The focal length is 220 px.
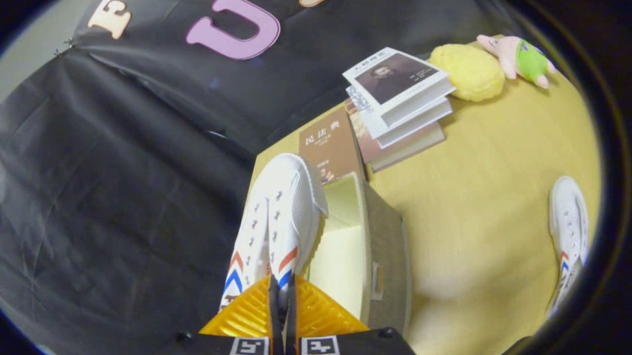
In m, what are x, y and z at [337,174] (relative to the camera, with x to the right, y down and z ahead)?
(0.046, -0.007, 0.467)

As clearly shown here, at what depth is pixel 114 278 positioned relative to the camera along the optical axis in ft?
1.262

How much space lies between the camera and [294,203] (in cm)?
14.8

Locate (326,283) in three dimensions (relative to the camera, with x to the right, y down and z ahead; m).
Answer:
(0.024, 0.217, 0.355)

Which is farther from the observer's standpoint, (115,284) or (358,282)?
(115,284)

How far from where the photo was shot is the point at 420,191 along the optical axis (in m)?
0.367

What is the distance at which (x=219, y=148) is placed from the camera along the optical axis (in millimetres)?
935

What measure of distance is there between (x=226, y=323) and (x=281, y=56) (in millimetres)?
878

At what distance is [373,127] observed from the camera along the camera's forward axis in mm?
418

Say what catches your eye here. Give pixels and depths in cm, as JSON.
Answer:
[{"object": "brown book", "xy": [330, 147], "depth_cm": 54.0}]

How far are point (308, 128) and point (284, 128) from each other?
342 mm

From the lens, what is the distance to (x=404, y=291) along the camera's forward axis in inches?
10.11

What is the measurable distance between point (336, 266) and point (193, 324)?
1.971 ft

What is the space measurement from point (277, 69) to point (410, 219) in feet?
2.478

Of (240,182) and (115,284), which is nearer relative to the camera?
(115,284)

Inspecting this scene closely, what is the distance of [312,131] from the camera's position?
25.51 inches

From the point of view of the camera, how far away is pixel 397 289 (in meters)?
0.227

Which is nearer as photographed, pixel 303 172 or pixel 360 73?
pixel 303 172
